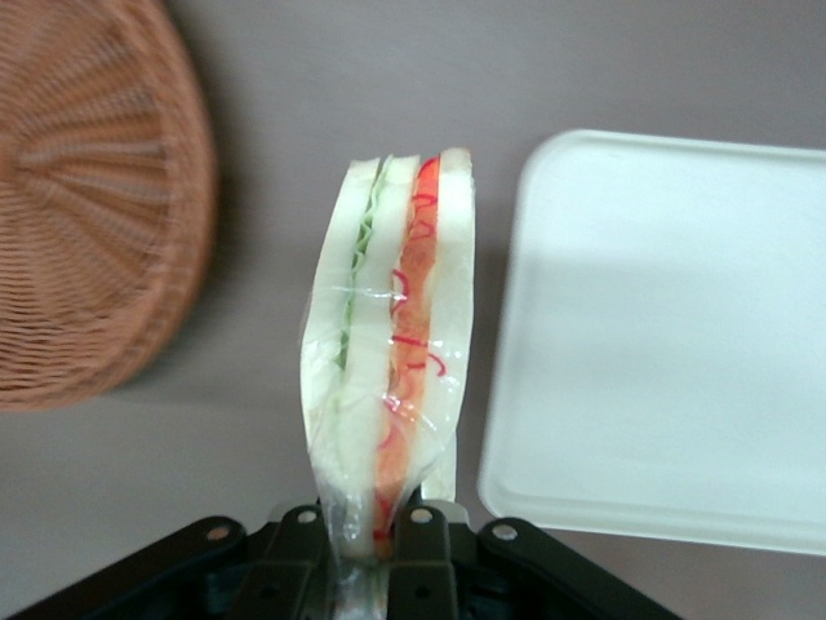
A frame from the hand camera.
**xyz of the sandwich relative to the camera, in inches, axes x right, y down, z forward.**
(-0.3, 0.3, 5.5)

